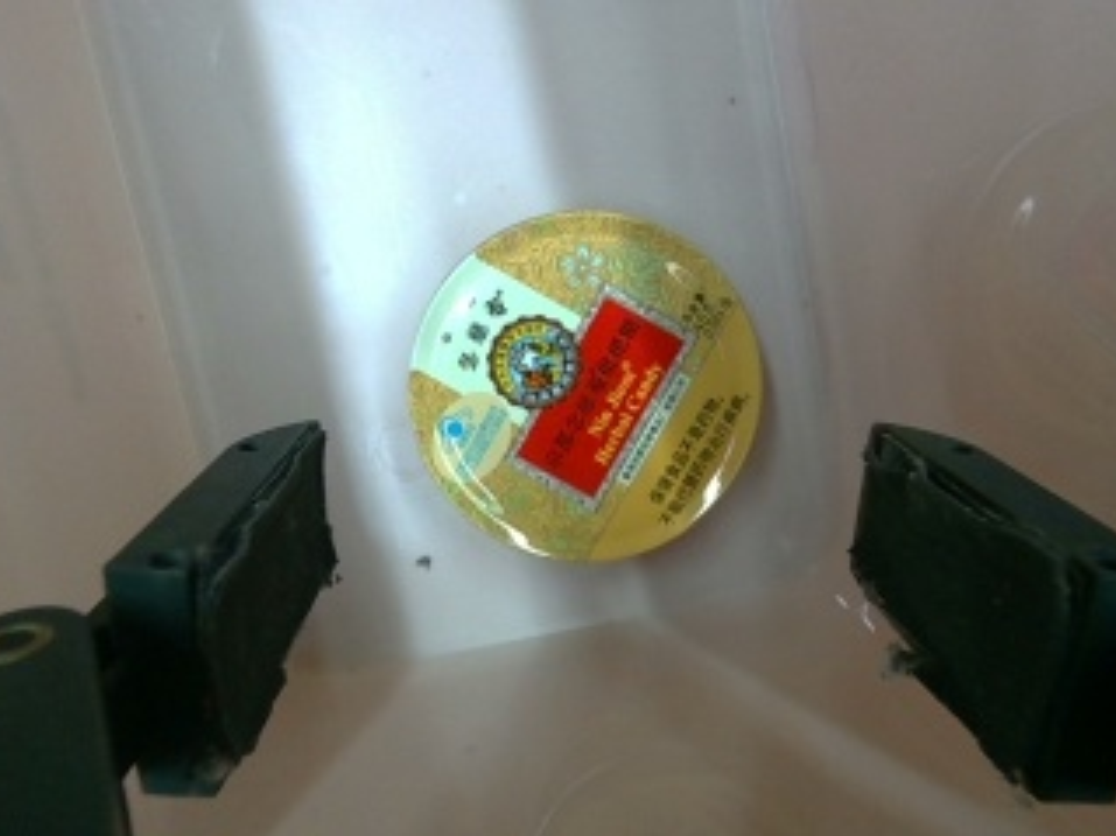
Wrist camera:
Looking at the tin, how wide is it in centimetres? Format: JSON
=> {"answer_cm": 6.8}
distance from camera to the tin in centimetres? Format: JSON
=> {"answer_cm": 14.9}
